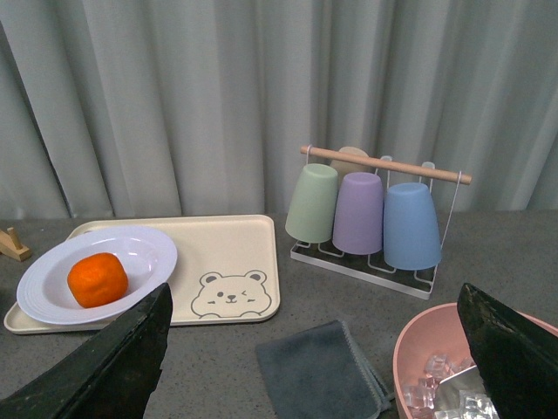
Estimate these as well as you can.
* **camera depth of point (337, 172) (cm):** 54.1
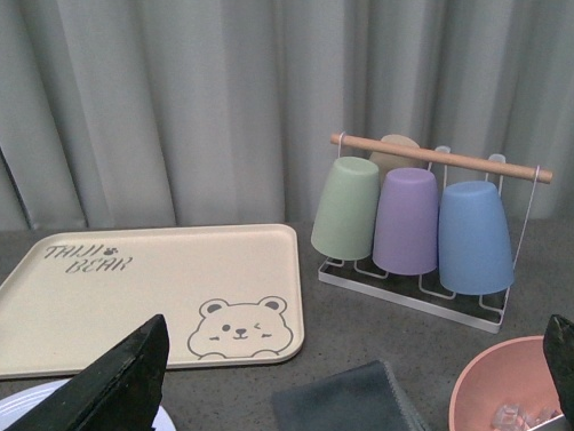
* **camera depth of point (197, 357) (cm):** 48.4
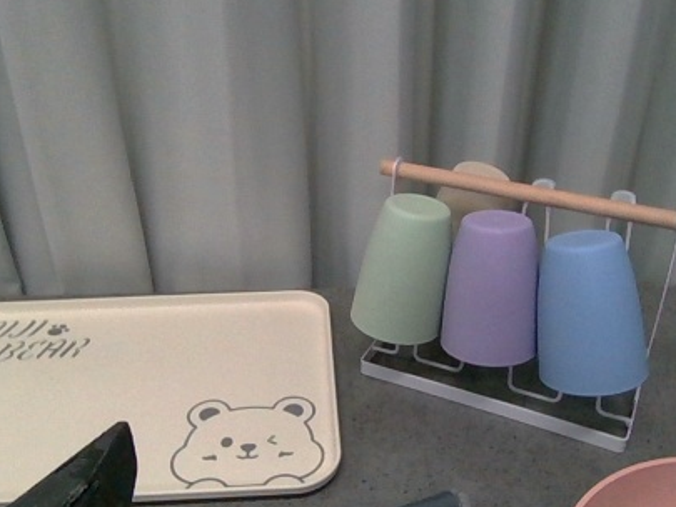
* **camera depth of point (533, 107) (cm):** 68.9
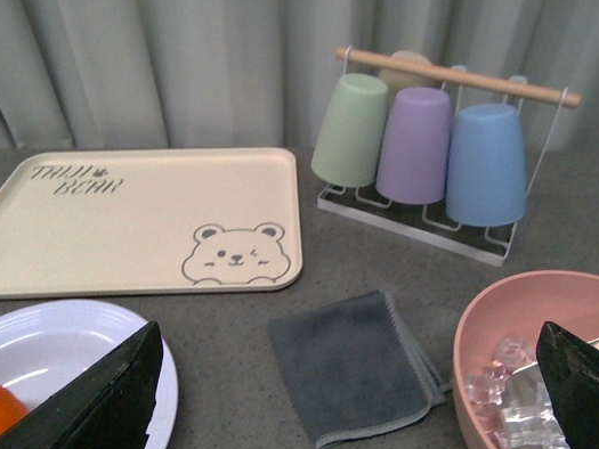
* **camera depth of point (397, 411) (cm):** 35.0
